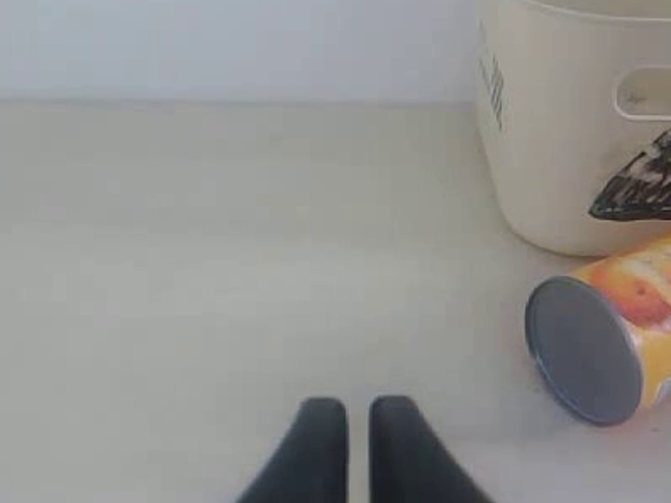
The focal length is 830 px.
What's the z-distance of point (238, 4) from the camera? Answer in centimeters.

approximately 62.8 centimeters

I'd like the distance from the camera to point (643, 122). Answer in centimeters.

approximately 40.5 centimeters

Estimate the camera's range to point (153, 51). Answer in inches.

approximately 25.8 inches

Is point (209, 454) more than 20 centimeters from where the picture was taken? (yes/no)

yes

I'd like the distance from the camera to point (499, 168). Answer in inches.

approximately 19.4 inches

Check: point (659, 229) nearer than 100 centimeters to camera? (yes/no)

yes

